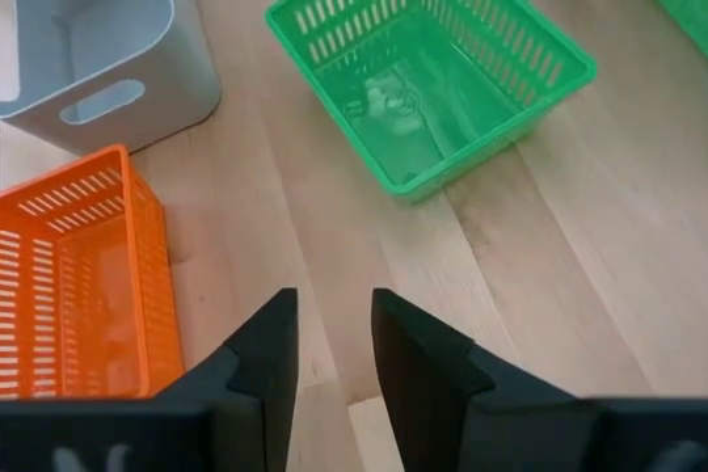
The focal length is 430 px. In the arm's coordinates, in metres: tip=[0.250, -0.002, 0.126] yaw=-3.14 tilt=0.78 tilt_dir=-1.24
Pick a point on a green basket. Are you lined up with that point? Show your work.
Green basket: pixel (438, 74)
Going straight down, the gripper lands at: (398, 358)
Offset right in the picture ≈ 0.039 m
Offset up in the picture ≈ 0.178 m
Picture right, in the arm's axes = (cos(yaw), sin(yaw)) = (cos(-3.14), sin(-3.14)) = (-1.000, -0.002)
Picture up, in the arm's axes = (-sin(yaw), cos(yaw)) = (0.002, -1.000)
Move = offset right × picture right + offset up × picture up = 0.039 × (-1.000, -0.002) + 0.178 × (0.002, -1.000) = (-0.039, -0.178) m
New position = tip + move = (0.250, -0.002) + (-0.039, -0.178) = (0.211, -0.180) m
Distance to move = √((-0.039)² + (-0.178)²) = 0.182 m
Lined up (within 0.02 m)? 0.182 ≥ 0.02, so no
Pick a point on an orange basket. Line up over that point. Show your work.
Orange basket: pixel (74, 321)
Going straight down, the gripper lands at: (398, 358)
Offset right in the picture ≈ -0.215 m
Offset up in the picture ≈ 0.027 m
Picture right, in the arm's axes = (cos(yaw), sin(yaw)) = (cos(-3.14), sin(-3.14)) = (-1.000, -0.002)
Picture up, in the arm's axes = (-sin(yaw), cos(yaw)) = (0.002, -1.000)
Move = offset right × picture right + offset up × picture up = -0.215 × (-1.000, -0.002) + 0.027 × (0.002, -1.000) = (0.215, -0.027) m
New position = tip + move = (0.250, -0.002) + (0.215, -0.027) = (0.465, -0.029) m
Distance to move = √(0.215² + (-0.027)²) = 0.217 m
Lined up to begin with (within 0.02 m)? 0.217 ≥ 0.02, so no
